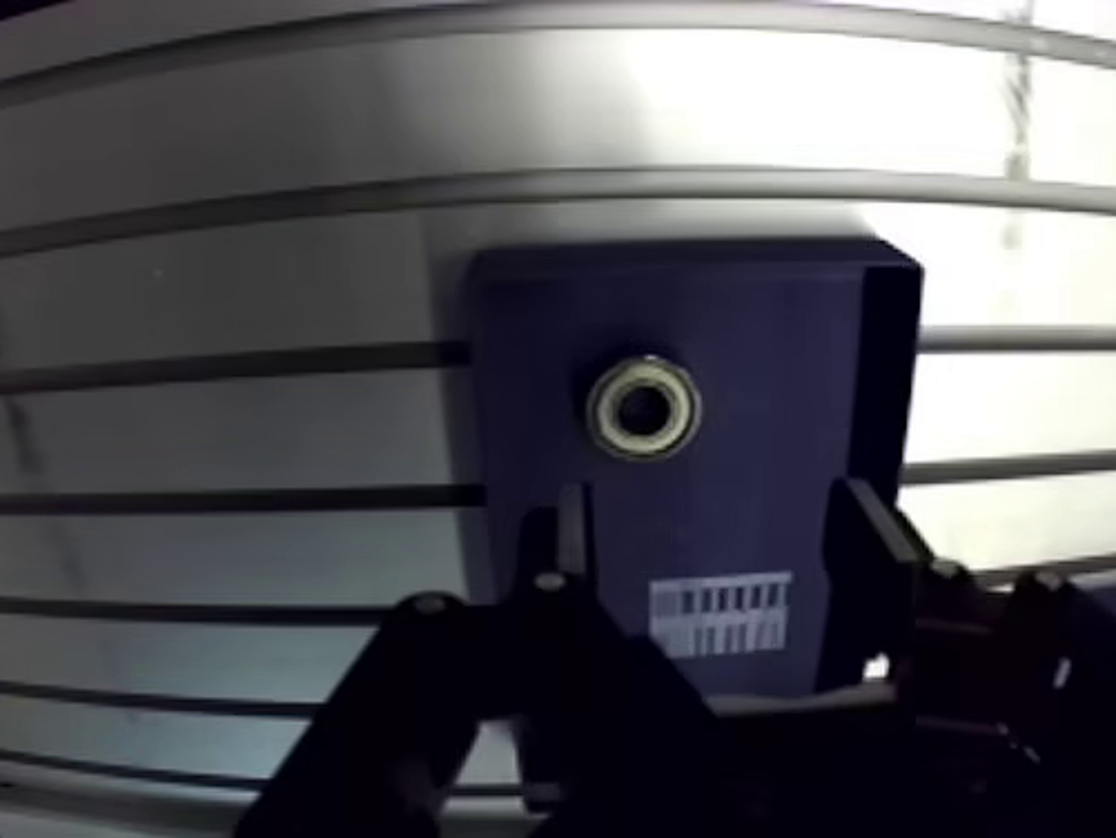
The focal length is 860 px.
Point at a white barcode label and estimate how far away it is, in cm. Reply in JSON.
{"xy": [720, 607], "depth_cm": 29.5}
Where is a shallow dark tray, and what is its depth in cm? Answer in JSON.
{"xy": [829, 335], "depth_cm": 25.2}
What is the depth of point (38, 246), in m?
0.242
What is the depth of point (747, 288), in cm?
24.5
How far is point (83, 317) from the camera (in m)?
0.249
